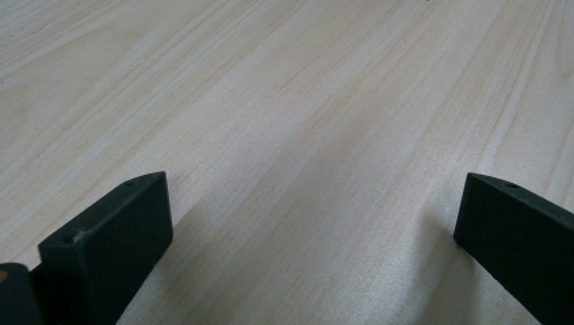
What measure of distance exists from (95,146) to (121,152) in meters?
0.011

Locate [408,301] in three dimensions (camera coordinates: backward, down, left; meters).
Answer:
(-0.091, 0.043, -0.038)

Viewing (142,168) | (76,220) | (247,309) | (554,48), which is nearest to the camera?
(76,220)

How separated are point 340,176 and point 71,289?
83 millimetres

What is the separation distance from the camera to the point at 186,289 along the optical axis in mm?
92

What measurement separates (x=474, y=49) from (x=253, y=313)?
0.150m

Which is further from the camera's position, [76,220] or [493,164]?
[493,164]

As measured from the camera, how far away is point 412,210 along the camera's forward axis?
10.4 cm

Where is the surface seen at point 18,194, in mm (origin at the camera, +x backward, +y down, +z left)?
(-105, 11, 96)

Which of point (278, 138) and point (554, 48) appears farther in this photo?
point (554, 48)

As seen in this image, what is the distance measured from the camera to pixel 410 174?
11.0 cm

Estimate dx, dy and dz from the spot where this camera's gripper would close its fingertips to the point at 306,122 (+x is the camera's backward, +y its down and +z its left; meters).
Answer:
(-0.006, -0.024, 0.002)

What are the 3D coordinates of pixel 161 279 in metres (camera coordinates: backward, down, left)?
(-0.093, 0.037, 0.040)

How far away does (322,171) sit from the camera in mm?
110

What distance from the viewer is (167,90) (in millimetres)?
126

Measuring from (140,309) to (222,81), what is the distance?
0.091 m

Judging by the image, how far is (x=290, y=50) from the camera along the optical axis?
0.137 metres

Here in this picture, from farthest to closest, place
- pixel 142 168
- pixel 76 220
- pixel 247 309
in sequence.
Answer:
pixel 142 168 > pixel 247 309 > pixel 76 220

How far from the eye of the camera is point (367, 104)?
0.124 m

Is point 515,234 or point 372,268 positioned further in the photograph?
point 372,268

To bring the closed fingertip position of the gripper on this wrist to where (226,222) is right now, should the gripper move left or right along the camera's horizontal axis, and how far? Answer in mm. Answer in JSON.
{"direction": "left", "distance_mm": 30}

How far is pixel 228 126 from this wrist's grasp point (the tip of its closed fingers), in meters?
0.040

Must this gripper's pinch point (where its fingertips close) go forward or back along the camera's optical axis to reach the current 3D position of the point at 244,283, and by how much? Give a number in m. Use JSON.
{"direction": "back", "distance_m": 0.021}

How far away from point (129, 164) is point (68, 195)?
0.023 meters

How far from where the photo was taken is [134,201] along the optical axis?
68 millimetres

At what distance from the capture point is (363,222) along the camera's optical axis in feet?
0.333

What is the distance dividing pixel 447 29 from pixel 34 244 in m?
0.194
